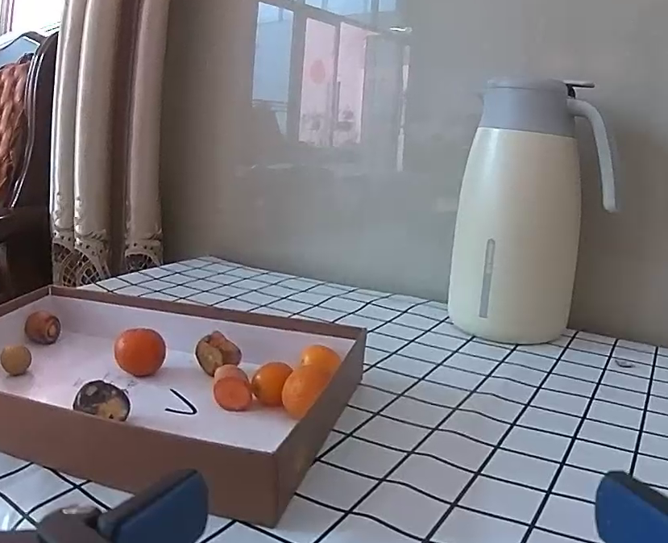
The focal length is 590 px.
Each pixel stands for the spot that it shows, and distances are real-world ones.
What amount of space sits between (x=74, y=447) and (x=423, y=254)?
1.705 feet

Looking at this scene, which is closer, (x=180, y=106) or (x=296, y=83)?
(x=296, y=83)

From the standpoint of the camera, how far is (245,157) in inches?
34.82

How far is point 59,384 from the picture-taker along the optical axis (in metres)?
0.444

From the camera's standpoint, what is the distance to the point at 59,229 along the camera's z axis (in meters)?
0.910

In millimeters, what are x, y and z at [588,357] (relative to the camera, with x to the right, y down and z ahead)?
(251, 82, 553)

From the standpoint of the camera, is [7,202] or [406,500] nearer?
[406,500]

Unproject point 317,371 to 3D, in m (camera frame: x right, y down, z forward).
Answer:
(-0.011, 0.068, 0.411)

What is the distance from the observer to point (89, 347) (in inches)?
20.55

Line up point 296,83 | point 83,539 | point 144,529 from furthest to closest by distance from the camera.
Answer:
point 296,83
point 144,529
point 83,539

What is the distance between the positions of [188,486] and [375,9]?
74.1 cm

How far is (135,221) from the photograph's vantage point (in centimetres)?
91.2

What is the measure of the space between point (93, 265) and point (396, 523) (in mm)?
736

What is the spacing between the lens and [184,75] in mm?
931

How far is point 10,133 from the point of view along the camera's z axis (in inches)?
38.22

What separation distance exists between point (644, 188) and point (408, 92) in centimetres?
31.1

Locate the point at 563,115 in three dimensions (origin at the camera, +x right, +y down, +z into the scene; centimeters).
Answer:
(22.1, -15.8, 55.0)

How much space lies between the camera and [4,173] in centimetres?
96.6

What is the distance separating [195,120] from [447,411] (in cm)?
67.4

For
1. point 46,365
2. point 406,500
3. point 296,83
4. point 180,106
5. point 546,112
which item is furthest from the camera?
point 180,106

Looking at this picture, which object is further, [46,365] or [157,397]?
[46,365]

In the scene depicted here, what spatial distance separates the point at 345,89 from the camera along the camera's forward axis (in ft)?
2.558

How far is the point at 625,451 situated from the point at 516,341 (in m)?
0.217
